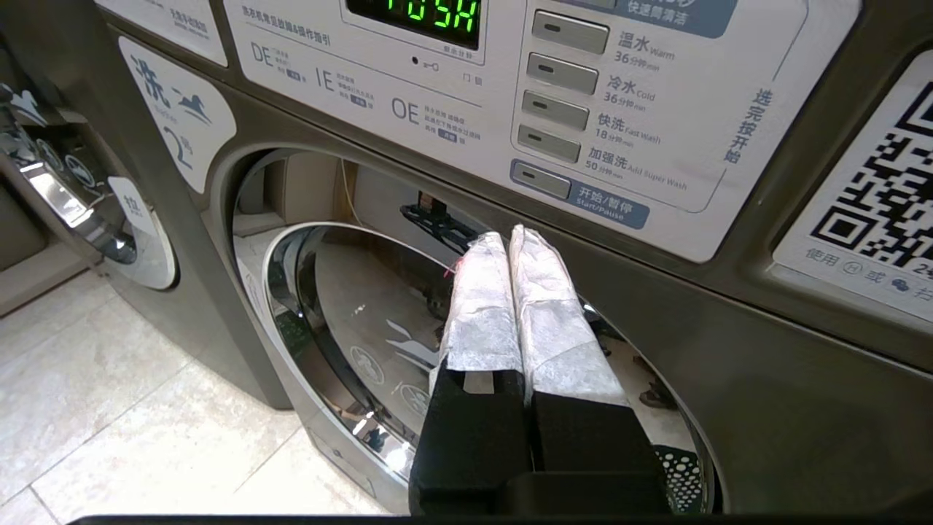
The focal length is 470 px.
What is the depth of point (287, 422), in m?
1.050
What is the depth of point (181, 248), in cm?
68.1
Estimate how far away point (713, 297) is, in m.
0.216
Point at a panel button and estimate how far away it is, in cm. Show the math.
Pixel: (584, 35)
Edges: (533, 23), (606, 41)
Size in the image = √((606 - 533)² + (41 - 23)²) = 75 px
True size ≈ 2.8 cm
Distance = focal length × true size / size in the image = 470 × 2.8 / 75 = 17.5 cm
